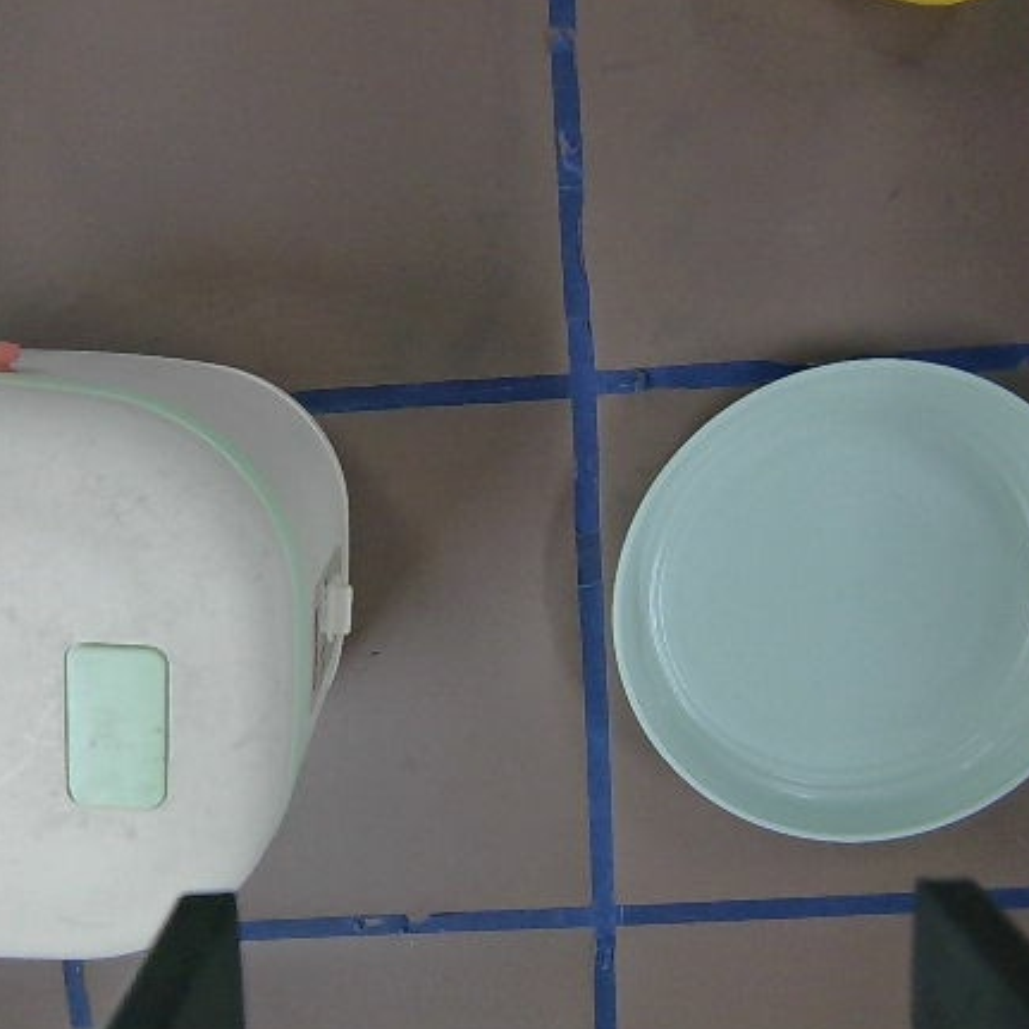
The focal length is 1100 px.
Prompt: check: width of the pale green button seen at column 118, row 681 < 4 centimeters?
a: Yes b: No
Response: a

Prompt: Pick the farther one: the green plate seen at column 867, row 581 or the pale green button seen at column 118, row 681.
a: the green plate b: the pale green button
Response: a

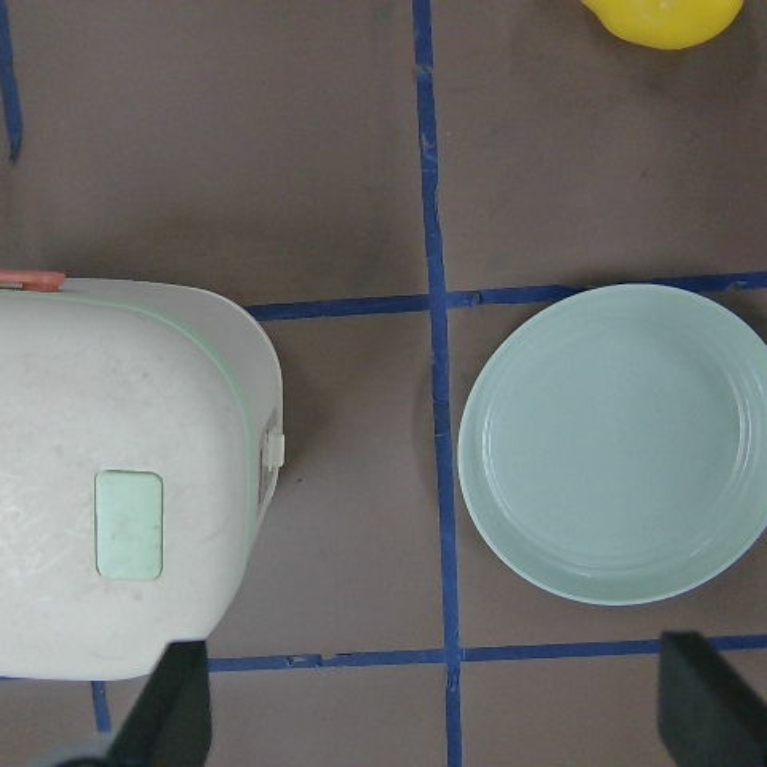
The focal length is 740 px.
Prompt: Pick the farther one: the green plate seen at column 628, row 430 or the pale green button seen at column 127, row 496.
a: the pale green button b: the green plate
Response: b

